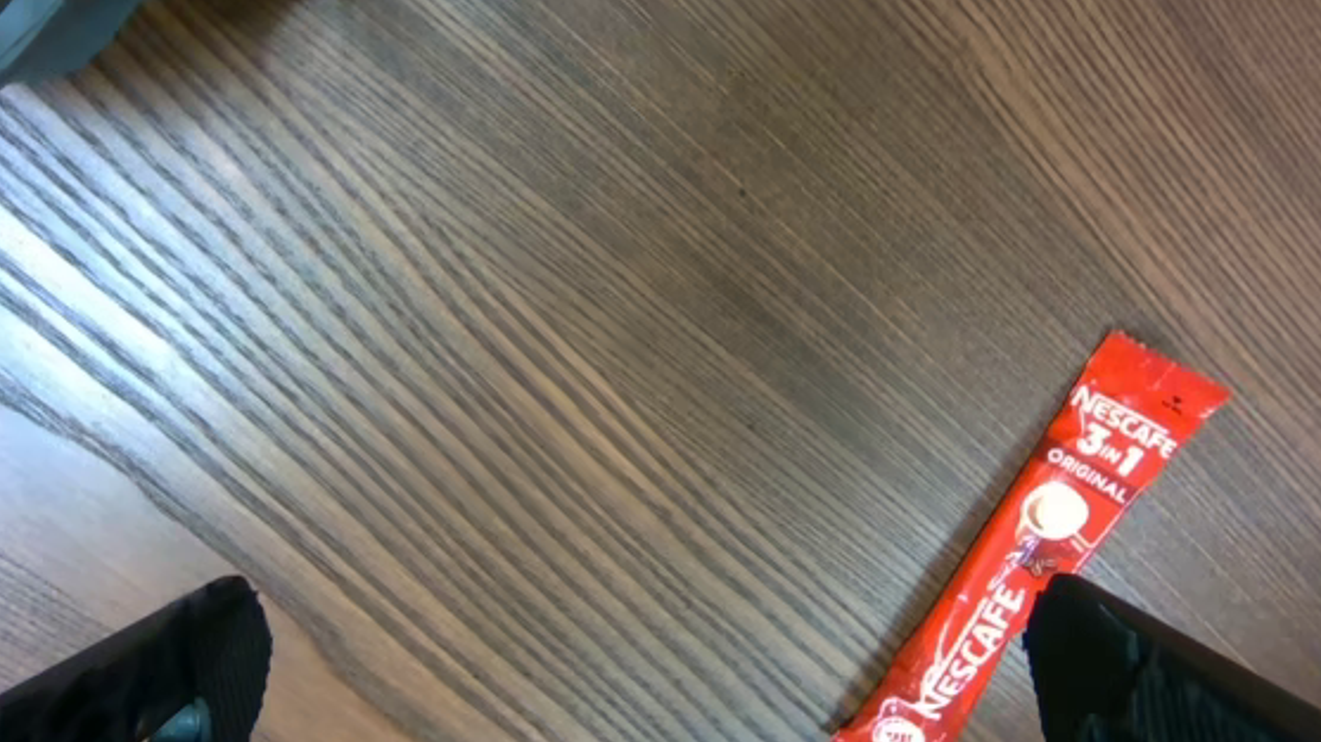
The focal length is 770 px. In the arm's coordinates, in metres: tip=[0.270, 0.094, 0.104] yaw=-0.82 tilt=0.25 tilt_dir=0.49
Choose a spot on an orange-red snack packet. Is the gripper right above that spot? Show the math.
Orange-red snack packet: at (1137, 406)
Spot straight below the gripper: (622, 372)
Gap right in the picture ≈ 0.145 m
Gap up in the picture ≈ -0.007 m
Picture right, in the arm's axes = (cos(yaw), sin(yaw)) = (cos(-0.82), sin(-0.82)) = (0.682, -0.731)
Picture up, in the arm's axes = (-sin(yaw), cos(yaw)) = (0.731, 0.682)
Move = gap right · picture right + gap up · picture up = 0.145 · (0.682, -0.731) + (-0.007) · (0.731, 0.682) = (0.094, -0.111) m
New position = tip + move = (0.270, 0.094) + (0.094, -0.111) = (0.364, -0.017) m
Distance to move = √(0.094² + (-0.111)²) = 0.145 m
Lined up (within 0.02 m)? 0.145 ≥ 0.02, so no
